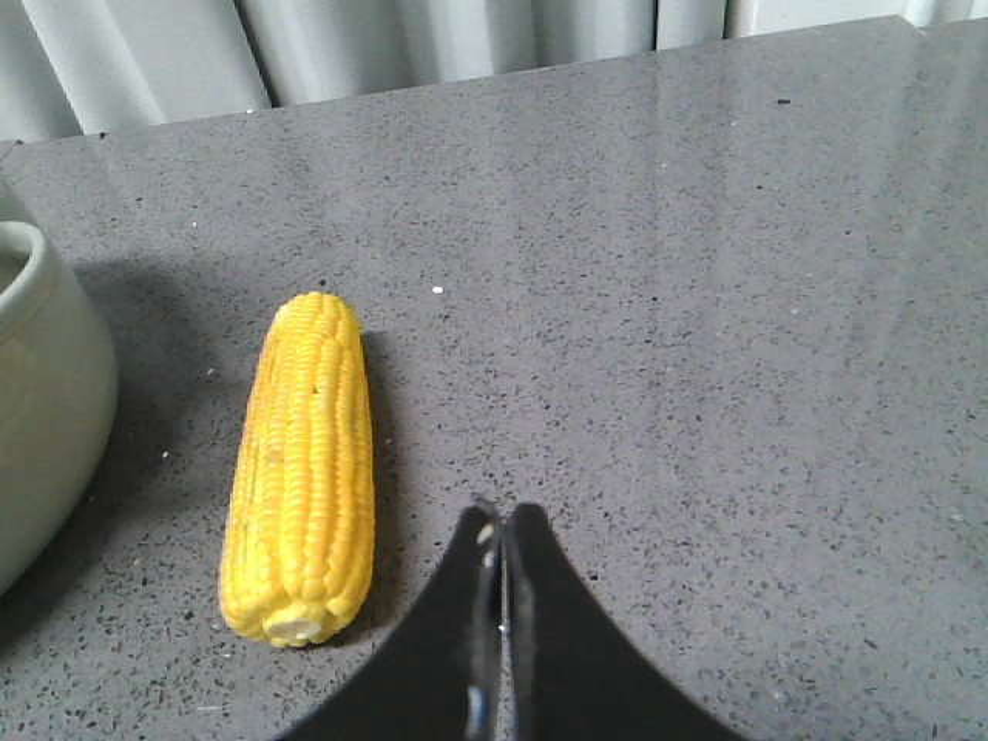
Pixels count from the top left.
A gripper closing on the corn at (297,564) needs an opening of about 49 millimeters.
